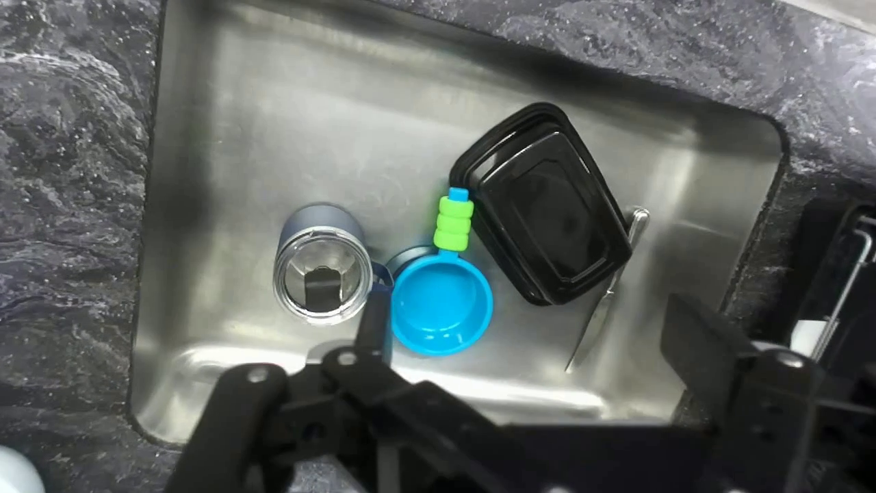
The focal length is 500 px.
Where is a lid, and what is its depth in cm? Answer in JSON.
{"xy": [324, 274], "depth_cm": 44.6}
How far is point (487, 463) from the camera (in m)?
0.07
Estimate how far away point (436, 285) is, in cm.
58.1
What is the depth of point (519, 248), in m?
0.54
